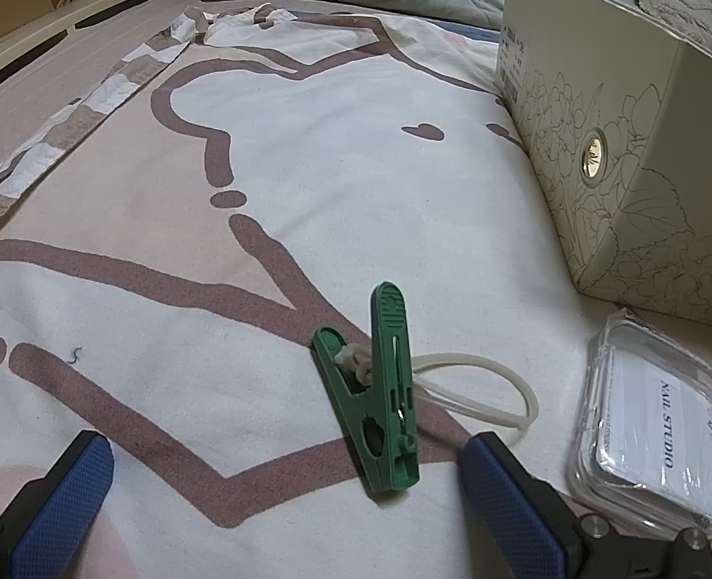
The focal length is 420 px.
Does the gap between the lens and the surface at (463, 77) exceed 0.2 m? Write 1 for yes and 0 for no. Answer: 1
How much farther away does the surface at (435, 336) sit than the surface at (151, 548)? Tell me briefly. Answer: It's 0.060 m deeper.
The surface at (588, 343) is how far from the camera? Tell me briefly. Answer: Around 0.144 m.
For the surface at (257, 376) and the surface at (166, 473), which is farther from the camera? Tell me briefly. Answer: That would be the surface at (257, 376).
